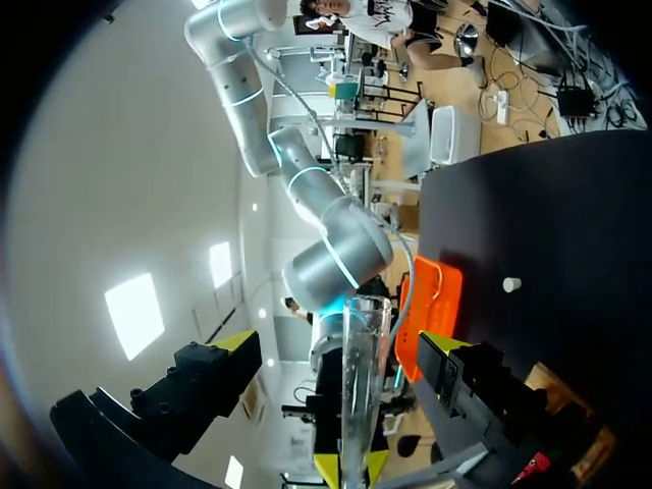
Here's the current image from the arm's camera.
(1) Assess if point [346, 108] is at a larger distance from the camera than point [402, 120]. Answer yes or no.
Solution: yes
(2) What distance separates point [271, 224] from the camera? Give it in cm. Round it. Spell it out.
Solution: five hundred fourteen centimetres
(3) What's the distance from my viewpoint to point [350, 131]? Give it in cm. Round it. Spell it out.
Solution: three hundred seventy-three centimetres
(4) Looking at this photo, what's the depth of point [424, 160]? Give it in cm. Round it. Spell it out.
Solution: one hundred eighty-three centimetres
(5) how far past point [181, 334] is point [243, 186], depth-wise
Give it in cm. Round it. Spell it out.
Solution: one hundred eighty centimetres
